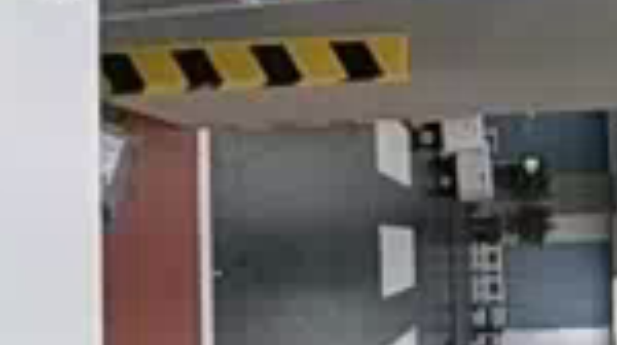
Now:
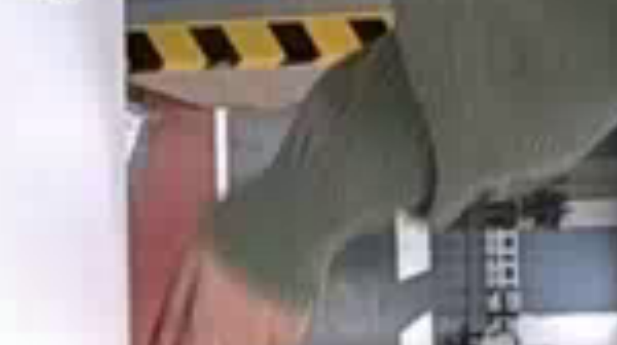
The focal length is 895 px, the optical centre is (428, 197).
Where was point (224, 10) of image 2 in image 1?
[207, 32]
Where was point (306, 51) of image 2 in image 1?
[288, 73]
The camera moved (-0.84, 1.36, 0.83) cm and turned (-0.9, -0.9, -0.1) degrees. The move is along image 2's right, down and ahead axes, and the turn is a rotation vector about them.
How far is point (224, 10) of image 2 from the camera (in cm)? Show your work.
Same point in image 1: (207, 32)
Lens distortion: small
Without the rotation = (207, 32) rotated by (0.9, 0.9, 0.1) degrees = (222, 18)
Disparity in y = 18 - 10 = 8 px, too small to triangulate
Estimated depth ≈ 202.8 cm
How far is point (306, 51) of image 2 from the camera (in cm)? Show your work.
Same point in image 1: (288, 73)
Lens distortion: small
Without the rotation = (288, 73) rotated by (0.9, 0.9, 0.1) degrees = (302, 59)
Disparity in y = 59 - 51 = 8 px, too small to triangulate
Estimated depth ≈ 205.2 cm
